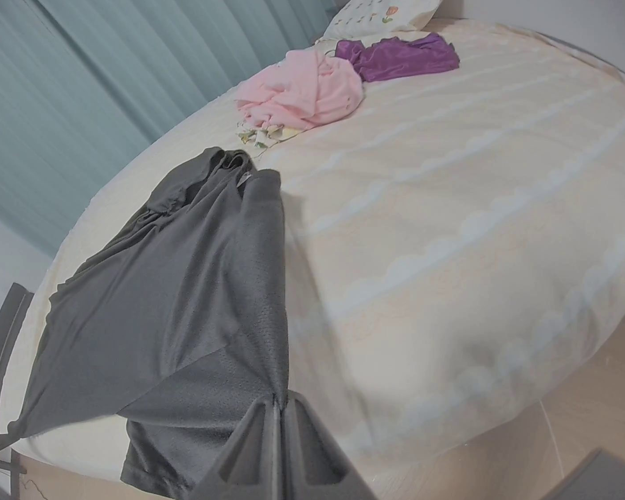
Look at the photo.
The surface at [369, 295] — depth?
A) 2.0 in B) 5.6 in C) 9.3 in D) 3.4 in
B
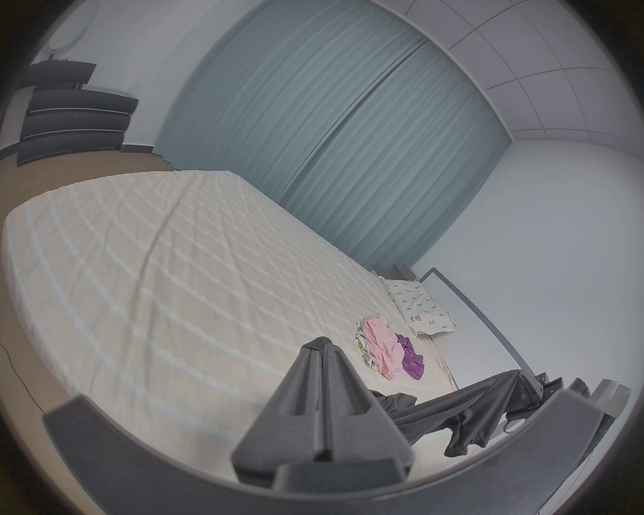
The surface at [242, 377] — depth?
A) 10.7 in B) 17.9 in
A
